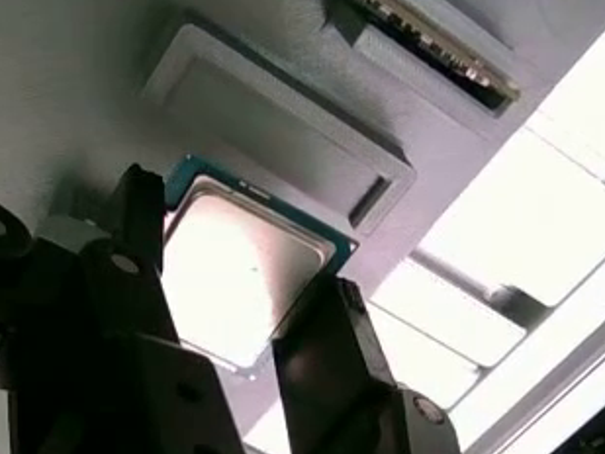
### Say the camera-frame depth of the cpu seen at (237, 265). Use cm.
14.7

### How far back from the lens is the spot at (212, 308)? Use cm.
15.0

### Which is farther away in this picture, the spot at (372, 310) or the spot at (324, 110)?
spot at (372, 310)

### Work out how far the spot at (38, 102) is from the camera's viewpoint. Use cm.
16.2

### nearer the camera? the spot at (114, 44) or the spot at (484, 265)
spot at (114, 44)

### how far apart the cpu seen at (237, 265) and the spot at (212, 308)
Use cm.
1.1

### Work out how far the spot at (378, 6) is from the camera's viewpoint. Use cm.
14.0

